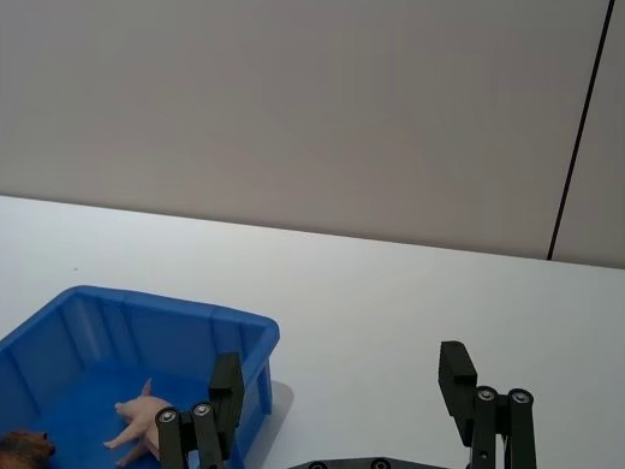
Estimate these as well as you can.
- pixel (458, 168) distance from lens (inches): 20
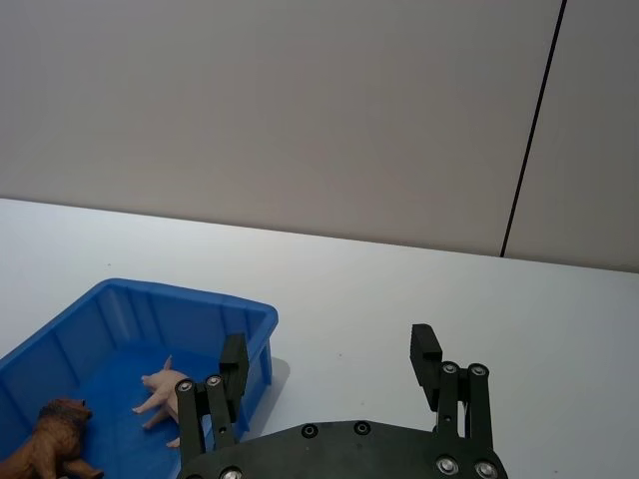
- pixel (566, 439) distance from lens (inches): 12
